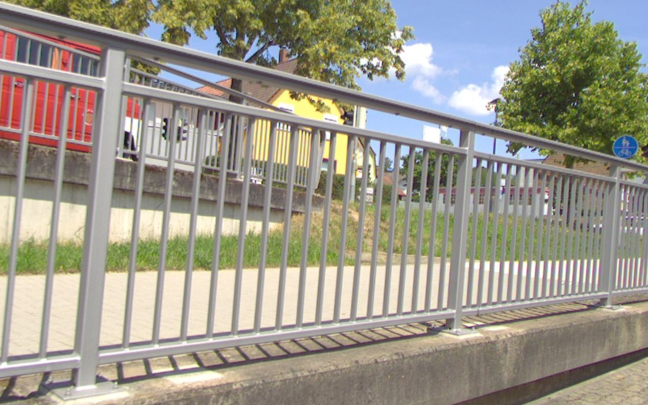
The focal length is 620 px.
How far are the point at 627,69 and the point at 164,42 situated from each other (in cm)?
2310

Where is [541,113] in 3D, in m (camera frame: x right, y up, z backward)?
(7.74, 3.09, -23.07)

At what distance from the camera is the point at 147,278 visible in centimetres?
568

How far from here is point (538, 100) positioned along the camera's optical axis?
2298cm

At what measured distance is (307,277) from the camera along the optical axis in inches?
263

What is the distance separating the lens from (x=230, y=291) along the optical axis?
5.29 metres

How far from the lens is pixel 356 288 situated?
19.9 feet

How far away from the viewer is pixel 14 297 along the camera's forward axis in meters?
4.25

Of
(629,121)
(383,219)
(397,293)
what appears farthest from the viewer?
(629,121)

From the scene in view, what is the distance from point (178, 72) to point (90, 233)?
97.0 inches

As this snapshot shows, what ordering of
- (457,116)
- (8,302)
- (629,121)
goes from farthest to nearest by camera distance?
(629,121) → (8,302) → (457,116)

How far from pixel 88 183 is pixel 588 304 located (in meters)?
5.23

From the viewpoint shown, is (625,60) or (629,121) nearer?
(629,121)

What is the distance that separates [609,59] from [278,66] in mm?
21113

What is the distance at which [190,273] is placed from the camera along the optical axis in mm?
6294

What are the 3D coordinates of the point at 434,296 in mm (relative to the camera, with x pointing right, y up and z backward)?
(961, -803, -5524)

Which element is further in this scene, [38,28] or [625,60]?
[625,60]

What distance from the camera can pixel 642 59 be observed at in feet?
72.0

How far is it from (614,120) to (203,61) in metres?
20.7

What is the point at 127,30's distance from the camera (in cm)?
221

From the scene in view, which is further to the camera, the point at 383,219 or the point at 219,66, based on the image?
the point at 383,219

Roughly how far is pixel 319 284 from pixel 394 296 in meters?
0.94

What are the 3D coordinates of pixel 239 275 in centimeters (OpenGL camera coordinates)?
(-91, -74, -645)
